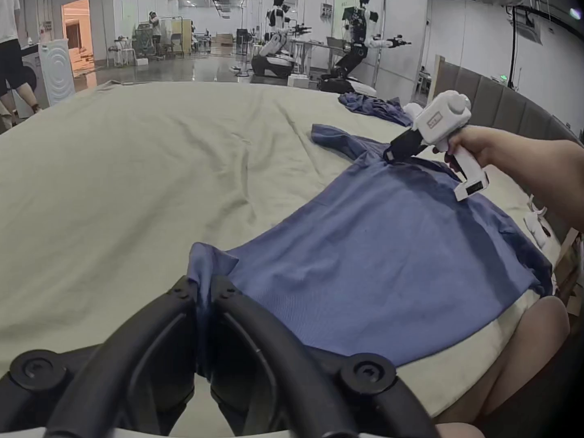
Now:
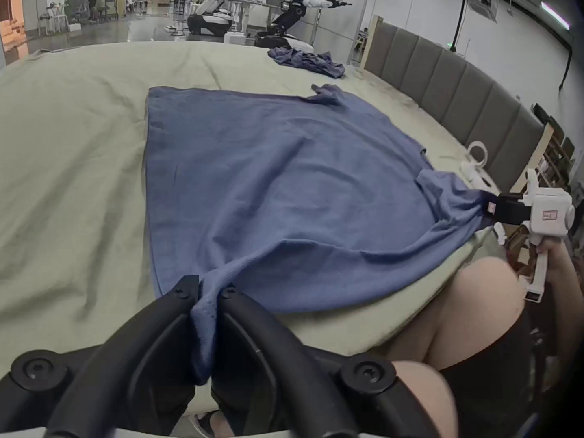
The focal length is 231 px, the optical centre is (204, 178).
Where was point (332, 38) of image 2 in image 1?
[393, 80]
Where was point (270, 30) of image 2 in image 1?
[333, 72]
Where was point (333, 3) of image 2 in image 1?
[393, 43]
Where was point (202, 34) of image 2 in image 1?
[266, 75]
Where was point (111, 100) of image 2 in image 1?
[188, 142]
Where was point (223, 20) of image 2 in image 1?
[286, 62]
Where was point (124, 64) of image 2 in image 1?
[198, 105]
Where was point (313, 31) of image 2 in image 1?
[374, 73]
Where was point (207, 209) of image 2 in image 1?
[297, 278]
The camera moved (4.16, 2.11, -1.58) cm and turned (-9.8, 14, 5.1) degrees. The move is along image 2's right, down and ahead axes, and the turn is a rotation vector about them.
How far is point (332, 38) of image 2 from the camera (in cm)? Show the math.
In image 1: (393, 80)
Lens distortion: too large to triangulate
Estimated depth ~ 255.7 cm
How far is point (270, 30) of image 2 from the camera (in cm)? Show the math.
In image 1: (333, 72)
Lens distortion: too large to triangulate
Estimated depth ~ 234.9 cm
